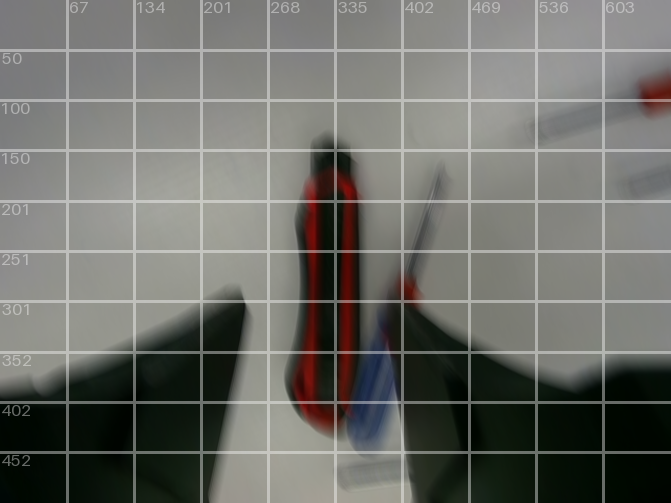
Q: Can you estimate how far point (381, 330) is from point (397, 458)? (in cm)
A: 8.9
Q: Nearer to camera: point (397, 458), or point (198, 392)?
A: point (198, 392)
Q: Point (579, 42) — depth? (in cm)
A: 19.5
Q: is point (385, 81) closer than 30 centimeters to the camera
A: yes
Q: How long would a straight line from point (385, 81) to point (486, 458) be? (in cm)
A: 18.5
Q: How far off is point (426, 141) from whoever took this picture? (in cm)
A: 20.9
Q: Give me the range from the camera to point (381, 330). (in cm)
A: 22.8
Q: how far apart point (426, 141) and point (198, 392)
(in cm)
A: 16.4
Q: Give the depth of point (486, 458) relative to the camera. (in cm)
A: 6.1
